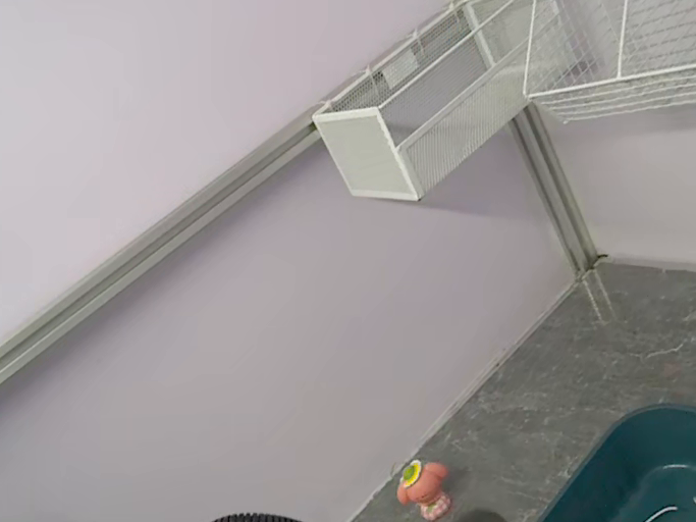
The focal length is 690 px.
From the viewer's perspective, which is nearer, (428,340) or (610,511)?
(610,511)

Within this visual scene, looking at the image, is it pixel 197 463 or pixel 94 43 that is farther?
pixel 197 463

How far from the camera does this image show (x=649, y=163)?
85.4 centimetres

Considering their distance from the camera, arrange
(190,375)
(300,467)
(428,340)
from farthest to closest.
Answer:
(428,340)
(300,467)
(190,375)

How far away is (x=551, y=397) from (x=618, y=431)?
189mm

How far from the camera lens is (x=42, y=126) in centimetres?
70.1

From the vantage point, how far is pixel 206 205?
755 mm

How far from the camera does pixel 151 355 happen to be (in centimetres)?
75.5

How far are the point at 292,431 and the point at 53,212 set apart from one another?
1.179ft

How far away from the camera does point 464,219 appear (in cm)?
94.7

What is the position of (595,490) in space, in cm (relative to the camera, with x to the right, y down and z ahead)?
(22.5, 19.6, 59.9)

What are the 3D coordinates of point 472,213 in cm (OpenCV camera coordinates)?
(17.5, -5.8, 95.3)

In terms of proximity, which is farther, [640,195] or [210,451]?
[640,195]

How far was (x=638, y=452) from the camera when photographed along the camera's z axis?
24.33 inches

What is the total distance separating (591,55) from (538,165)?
0.647ft

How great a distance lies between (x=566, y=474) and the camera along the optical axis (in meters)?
0.689

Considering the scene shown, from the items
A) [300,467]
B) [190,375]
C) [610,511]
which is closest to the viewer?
[610,511]

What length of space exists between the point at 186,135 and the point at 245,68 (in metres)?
0.098

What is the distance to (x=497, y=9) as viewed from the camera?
0.859 metres

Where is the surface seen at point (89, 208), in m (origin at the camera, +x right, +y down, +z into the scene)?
(-0.266, -0.048, 0.726)

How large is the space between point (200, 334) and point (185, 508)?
190 mm

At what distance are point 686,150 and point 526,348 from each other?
0.298 m

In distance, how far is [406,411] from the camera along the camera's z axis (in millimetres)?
918
